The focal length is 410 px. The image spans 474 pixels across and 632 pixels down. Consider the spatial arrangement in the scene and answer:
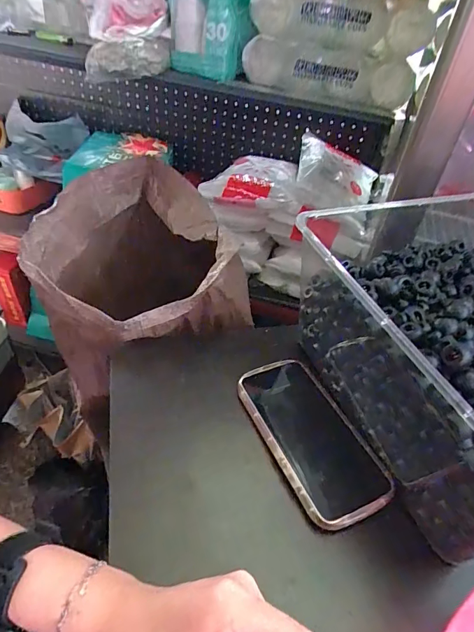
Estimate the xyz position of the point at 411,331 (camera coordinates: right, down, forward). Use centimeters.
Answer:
(12.5, 1.1, 29.2)

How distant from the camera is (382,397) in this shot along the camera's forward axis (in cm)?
32.4

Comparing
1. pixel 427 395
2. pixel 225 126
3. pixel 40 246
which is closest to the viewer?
pixel 427 395

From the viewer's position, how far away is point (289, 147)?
102.4cm

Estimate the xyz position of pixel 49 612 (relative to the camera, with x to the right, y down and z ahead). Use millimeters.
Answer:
(-107, 169, 233)

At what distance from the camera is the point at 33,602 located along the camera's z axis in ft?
0.777

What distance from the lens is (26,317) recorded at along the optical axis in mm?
1264

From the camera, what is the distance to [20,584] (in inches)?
9.62

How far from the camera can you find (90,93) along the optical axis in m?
1.020

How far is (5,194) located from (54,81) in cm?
31.8

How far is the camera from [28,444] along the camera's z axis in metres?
1.160

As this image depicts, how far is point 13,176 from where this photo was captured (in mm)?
1071

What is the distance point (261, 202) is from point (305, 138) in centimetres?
26.9

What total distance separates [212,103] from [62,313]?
71.0 centimetres

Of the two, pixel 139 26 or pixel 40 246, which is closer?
pixel 40 246

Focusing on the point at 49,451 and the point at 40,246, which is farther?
the point at 49,451

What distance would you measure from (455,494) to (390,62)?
2.230 feet

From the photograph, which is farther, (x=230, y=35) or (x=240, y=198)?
(x=240, y=198)

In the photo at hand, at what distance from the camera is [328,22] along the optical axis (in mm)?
621

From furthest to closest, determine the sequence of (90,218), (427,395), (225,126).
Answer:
(225,126)
(90,218)
(427,395)

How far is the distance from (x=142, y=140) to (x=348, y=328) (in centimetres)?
87.2

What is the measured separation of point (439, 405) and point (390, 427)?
69 millimetres

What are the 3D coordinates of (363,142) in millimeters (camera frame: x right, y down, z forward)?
(301, -413, 969)
